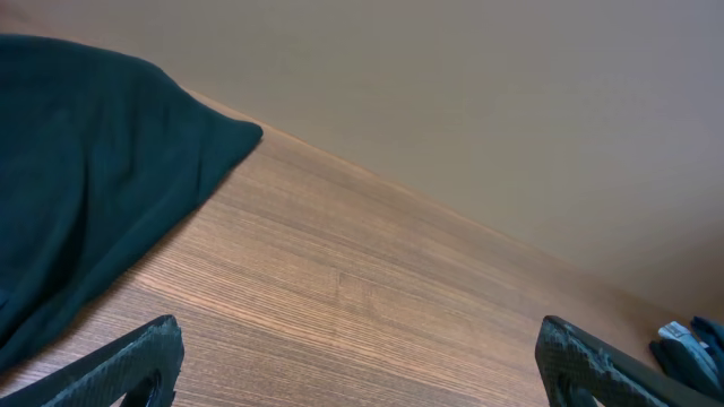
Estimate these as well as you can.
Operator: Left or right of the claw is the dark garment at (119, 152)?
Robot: For the dark garment at (119, 152), it's left.
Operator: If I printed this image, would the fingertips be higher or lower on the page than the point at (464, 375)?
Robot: In the image, the fingertips appear higher than the point at (464, 375).
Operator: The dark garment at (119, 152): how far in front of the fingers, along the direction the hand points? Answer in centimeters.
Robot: 25.5 centimeters.
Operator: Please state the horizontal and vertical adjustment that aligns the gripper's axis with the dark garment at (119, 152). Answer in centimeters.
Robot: You'd move 22.7 centimeters left and 3.3 centimeters down.
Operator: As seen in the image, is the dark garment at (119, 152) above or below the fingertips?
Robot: In the image, the dark garment at (119, 152) is above the fingertips.
